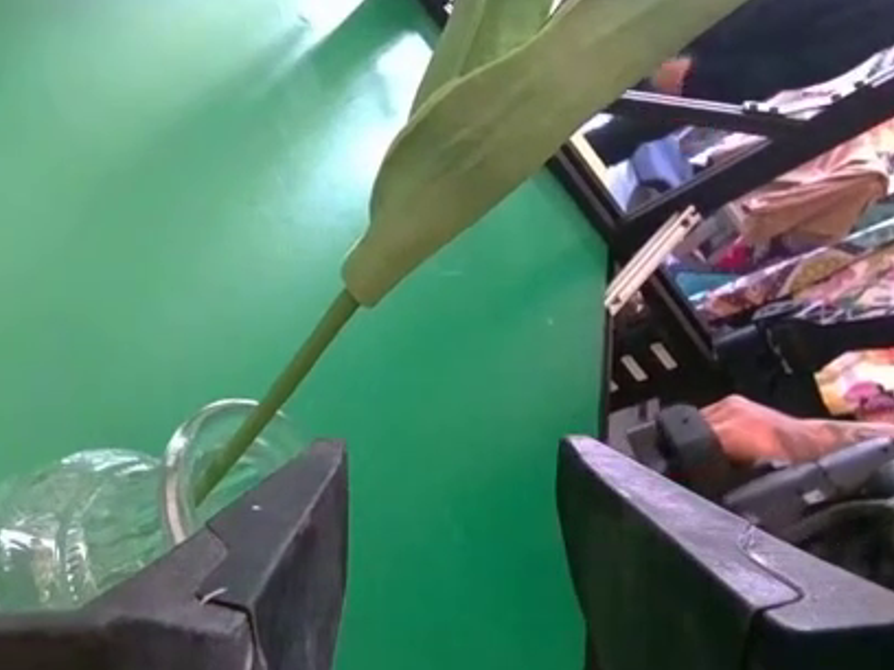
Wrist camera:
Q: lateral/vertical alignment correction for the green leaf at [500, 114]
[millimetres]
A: right by 6; up by 52
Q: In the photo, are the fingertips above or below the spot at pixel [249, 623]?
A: above
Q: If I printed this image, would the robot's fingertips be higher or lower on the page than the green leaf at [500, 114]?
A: lower
